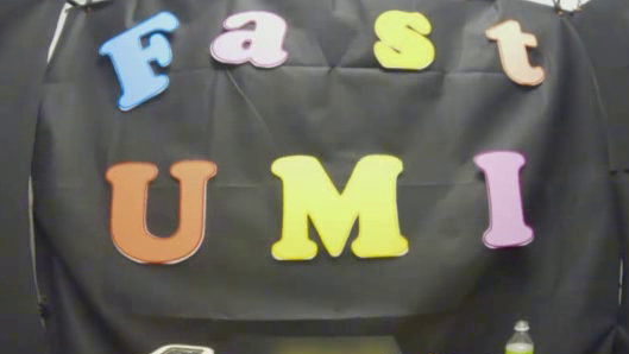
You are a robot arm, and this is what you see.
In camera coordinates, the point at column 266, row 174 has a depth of 1.018 m.
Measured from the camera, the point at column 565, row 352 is 0.848 m away.
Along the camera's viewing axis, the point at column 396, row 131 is 1.065 m out.
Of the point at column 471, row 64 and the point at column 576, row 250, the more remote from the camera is the point at column 471, row 64.
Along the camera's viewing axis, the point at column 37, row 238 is 0.910 m out.
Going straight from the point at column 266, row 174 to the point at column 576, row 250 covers 0.918 m.
